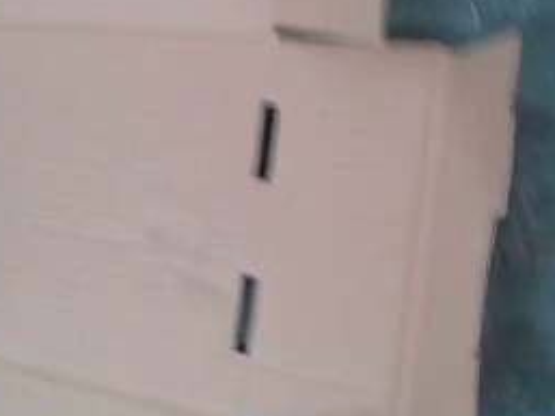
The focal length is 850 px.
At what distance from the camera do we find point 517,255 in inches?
7.80

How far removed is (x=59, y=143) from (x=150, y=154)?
0.103 feet

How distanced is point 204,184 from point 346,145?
42 millimetres

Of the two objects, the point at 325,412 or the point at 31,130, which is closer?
the point at 325,412

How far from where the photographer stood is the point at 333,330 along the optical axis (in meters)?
0.211

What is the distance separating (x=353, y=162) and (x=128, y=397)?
0.296 feet

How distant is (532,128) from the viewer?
0.199m

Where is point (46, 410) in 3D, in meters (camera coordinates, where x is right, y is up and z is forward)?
(-0.066, -0.058, 0.246)

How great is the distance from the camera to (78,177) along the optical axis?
0.803 ft

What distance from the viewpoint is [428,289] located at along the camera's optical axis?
0.201 m

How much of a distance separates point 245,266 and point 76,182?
0.059m

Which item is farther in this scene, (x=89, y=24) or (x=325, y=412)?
(x=89, y=24)

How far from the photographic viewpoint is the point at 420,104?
202mm

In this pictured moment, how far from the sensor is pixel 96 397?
23.9 centimetres

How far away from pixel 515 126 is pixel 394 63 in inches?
1.28

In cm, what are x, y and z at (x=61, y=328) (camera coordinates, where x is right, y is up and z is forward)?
(-6.2, -3.4, 24.6)

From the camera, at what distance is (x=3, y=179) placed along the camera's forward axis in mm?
256

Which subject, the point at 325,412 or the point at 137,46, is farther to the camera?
the point at 137,46

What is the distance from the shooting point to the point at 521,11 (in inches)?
7.95

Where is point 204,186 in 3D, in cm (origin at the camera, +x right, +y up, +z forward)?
(-2.0, 0.6, 22.8)

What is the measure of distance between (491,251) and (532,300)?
0.048 feet
